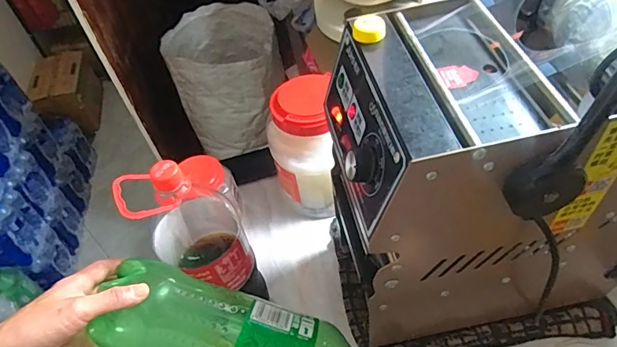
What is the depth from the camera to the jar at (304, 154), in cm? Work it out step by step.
Opposite edges: (306, 74), (311, 218)
Physical span across the view ~ 24.3 cm
Apparent span = sqrt((311 - 306)**2 + (218 - 74)**2) = 144 px
Focal length ~ 450 px
Distance = focal length * physical span / apparent span = 450 * 24.3 / 144 = 75.9 cm
